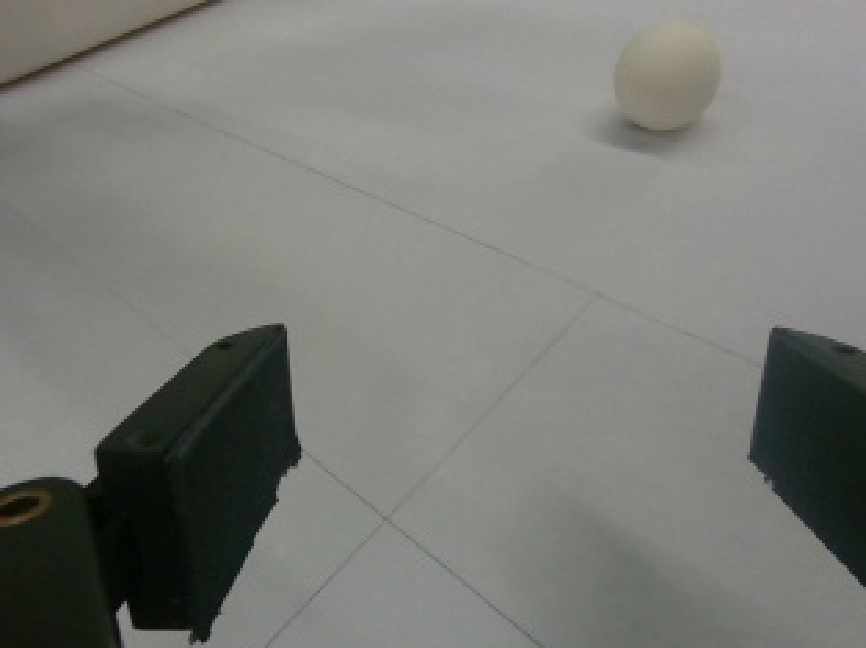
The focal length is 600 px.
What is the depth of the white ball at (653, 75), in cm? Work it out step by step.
Real span ≈ 3.7 cm
Opposite edges: (616, 75), (718, 75)
Span in the image = 718 - 616 = 102 px
Depth = focal length * real span / span in the image = 600 * 3.7 / 102 = 21.8 cm
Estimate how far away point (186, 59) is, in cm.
35.6
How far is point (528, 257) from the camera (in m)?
0.20
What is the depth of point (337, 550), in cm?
13.7
